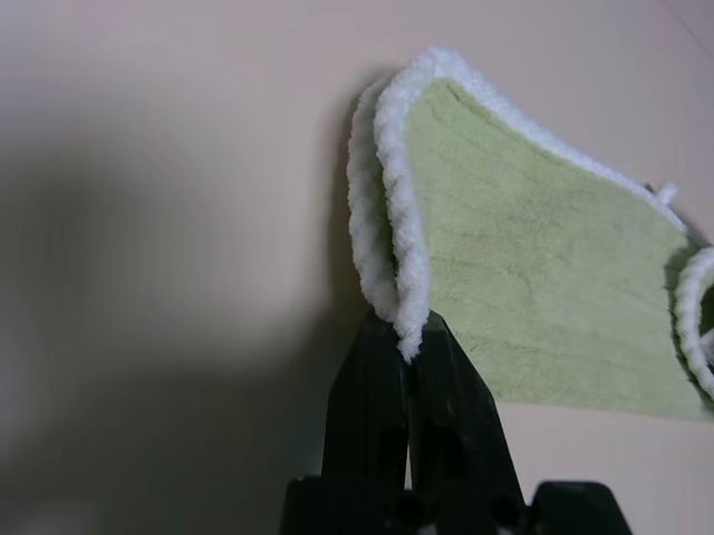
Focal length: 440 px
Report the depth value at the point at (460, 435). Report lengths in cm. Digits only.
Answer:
7.3
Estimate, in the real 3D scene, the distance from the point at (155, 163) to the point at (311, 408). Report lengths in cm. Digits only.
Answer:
8.3
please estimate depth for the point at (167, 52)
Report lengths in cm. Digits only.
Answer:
12.9
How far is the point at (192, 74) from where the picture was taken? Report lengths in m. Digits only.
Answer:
0.133
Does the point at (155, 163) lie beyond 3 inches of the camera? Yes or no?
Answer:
Yes.
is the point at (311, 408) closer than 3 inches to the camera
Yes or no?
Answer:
No.
